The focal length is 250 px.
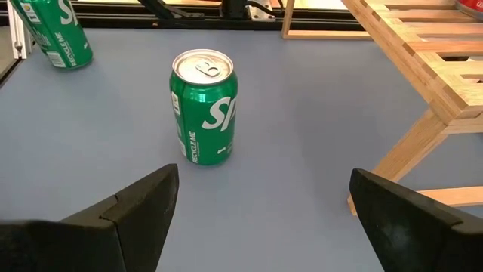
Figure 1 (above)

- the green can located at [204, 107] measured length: 13 centimeters.
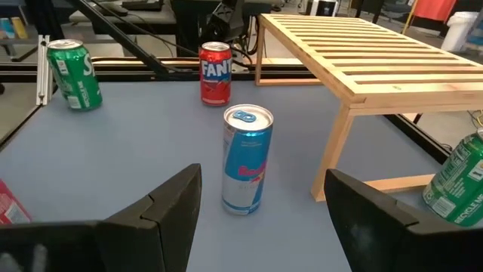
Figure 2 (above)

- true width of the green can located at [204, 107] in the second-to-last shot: 6 centimeters.
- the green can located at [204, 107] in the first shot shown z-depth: 22 centimeters.
